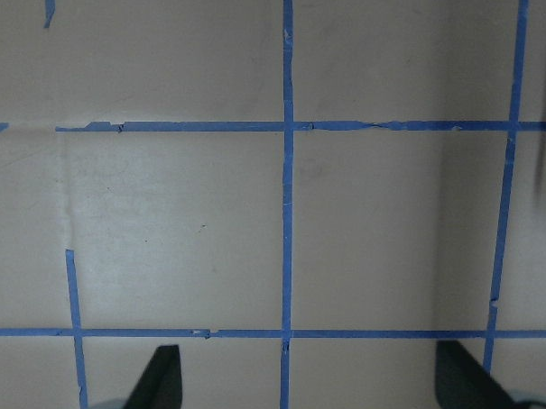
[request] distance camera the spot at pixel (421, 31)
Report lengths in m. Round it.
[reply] 0.43 metres
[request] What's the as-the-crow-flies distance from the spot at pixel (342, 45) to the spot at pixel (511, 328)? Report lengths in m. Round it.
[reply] 0.38 metres
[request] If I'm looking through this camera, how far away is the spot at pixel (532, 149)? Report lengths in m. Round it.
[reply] 0.45 metres
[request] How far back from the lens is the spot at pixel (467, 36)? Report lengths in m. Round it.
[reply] 0.43 metres
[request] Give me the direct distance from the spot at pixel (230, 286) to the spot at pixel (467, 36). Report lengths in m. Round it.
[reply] 0.37 metres
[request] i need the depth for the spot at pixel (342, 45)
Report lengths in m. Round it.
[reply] 0.43 metres
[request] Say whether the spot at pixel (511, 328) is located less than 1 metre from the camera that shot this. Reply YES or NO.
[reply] YES
